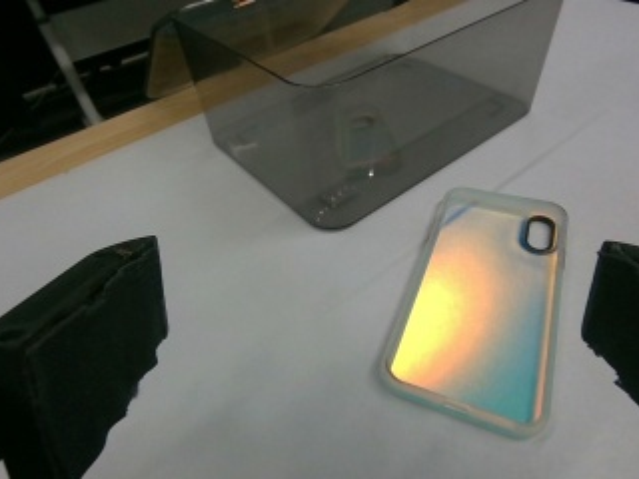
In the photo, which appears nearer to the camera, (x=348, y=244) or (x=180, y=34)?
(x=348, y=244)

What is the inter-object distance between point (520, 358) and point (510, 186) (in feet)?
0.433

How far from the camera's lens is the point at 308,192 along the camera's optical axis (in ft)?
0.851

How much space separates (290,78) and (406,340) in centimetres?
29.9

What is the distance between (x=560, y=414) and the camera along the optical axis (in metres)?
0.186

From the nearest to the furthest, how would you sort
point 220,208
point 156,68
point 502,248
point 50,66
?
point 502,248 → point 220,208 → point 156,68 → point 50,66

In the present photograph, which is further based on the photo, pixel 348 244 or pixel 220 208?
pixel 220 208

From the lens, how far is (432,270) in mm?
247

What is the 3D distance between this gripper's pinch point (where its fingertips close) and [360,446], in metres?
0.109

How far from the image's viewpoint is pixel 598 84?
37.4cm

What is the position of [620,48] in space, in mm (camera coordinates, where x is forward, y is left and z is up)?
(418, -299, 190)

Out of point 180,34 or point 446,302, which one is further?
point 180,34

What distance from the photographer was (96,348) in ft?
0.223

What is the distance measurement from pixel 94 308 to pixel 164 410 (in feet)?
0.525

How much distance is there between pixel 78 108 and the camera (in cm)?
172.8

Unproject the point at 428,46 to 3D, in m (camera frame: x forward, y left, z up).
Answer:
(0.230, -0.059, 0.103)

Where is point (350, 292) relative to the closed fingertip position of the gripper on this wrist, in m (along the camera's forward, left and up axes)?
(0.130, -0.004, -0.022)

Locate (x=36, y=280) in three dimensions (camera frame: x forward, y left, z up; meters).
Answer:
(0.272, 0.175, -0.025)

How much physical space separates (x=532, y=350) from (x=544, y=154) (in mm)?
168

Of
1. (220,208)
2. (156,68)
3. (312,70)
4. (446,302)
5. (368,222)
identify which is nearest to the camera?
(446,302)

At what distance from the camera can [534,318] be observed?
0.220m

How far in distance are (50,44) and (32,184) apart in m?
1.332

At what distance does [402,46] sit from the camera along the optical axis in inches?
17.14

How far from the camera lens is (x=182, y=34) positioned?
28.9 centimetres

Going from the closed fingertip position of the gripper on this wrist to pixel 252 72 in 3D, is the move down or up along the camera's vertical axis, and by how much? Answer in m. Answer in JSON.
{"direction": "up", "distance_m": 0.098}

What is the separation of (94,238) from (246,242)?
10.5 centimetres

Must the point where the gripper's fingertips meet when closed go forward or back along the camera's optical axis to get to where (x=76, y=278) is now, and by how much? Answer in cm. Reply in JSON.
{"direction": "back", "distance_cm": 4.1}
